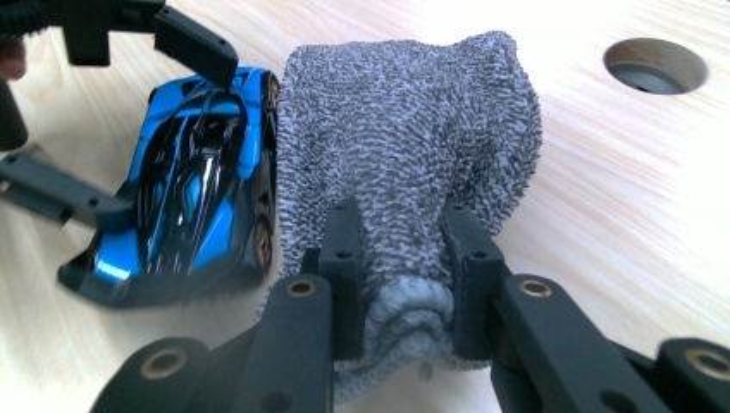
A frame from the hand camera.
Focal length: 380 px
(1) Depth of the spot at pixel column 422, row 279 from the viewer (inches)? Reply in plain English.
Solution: In this image, the depth of the spot at pixel column 422, row 279 is roughly 3.0 in.
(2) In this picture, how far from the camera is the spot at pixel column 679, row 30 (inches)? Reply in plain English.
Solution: The depth of the spot at pixel column 679, row 30 is 8.6 in.
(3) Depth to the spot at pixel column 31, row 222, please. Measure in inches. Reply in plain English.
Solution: From where the picture was taken, the spot at pixel column 31, row 222 is about 7.5 in away.
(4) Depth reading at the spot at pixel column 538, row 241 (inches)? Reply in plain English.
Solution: The camera is separated from the spot at pixel column 538, row 241 by 6.1 in.
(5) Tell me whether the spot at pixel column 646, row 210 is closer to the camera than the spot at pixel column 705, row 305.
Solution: No.
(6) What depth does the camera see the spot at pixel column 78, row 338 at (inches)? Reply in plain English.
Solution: In camera coordinates, the spot at pixel column 78, row 338 has a depth of 6.0 in.
